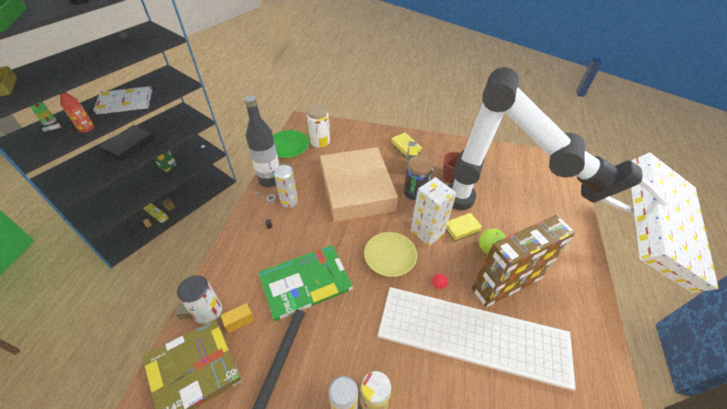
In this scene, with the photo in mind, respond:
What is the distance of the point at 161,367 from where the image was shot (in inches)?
31.31

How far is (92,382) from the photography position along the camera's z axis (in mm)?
1661

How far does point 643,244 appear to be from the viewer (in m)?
0.880

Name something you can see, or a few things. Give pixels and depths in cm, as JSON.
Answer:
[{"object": "plate", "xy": [290, 143], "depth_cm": 132.3}, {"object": "sponge", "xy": [462, 226], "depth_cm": 105.9}, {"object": "box", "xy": [521, 260], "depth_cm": 78.5}, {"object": "jar", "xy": [318, 126], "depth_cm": 123.8}]

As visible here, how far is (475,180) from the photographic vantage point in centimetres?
103.2

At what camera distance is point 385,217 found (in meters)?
1.112

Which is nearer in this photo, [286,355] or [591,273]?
[286,355]

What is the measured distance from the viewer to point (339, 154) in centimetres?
119.8

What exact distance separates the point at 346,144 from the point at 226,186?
1.395 meters

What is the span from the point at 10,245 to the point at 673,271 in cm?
288.8

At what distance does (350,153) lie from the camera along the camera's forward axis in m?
1.202

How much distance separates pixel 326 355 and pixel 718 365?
164.3 cm

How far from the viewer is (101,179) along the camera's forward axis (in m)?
1.803

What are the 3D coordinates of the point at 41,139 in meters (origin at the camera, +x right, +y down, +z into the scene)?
(-1.406, -0.282, 1.627)

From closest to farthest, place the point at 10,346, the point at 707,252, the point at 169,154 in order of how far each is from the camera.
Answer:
the point at 707,252 → the point at 10,346 → the point at 169,154

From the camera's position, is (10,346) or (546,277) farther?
(10,346)

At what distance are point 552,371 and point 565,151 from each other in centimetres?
48.4

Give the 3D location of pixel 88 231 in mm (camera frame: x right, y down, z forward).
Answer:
(-1400, 138, 1891)
